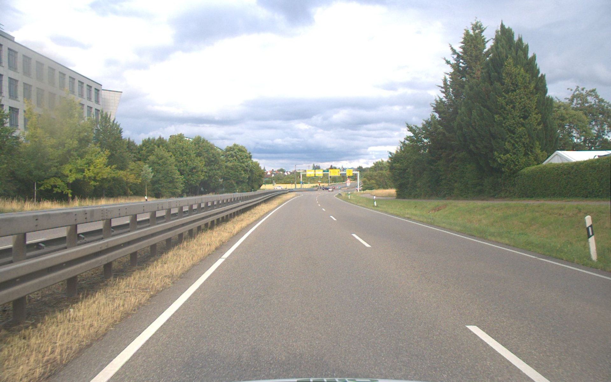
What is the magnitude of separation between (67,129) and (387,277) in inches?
1942

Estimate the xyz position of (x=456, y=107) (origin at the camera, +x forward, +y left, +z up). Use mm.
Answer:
(47769, -13589, 7115)

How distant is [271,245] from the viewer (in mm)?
13737

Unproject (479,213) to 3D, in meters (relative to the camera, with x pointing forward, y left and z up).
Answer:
(28.33, -9.30, -1.32)

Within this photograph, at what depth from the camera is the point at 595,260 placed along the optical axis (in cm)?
1091

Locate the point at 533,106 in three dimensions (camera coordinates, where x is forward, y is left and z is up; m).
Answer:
(36.02, -15.64, 5.43)

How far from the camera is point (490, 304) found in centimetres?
692

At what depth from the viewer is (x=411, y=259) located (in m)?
11.2

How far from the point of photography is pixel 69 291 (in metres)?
7.14

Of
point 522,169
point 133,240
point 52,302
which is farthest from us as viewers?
point 522,169

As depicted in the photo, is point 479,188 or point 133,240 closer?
point 133,240

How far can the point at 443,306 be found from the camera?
6.83 m

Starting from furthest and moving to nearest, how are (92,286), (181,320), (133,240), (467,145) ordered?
(467,145)
(133,240)
(92,286)
(181,320)

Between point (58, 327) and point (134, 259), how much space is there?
14.2 feet

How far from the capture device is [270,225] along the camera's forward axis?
21.5m

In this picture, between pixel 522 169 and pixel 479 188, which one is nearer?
pixel 522 169

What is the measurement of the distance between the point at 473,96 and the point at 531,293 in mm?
33361

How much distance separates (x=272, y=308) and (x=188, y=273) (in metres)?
3.02

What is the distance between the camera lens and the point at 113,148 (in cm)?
6467

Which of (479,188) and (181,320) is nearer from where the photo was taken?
(181,320)

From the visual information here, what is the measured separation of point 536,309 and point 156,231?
645cm

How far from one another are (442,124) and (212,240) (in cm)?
4107

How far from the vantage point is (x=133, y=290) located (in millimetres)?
7224
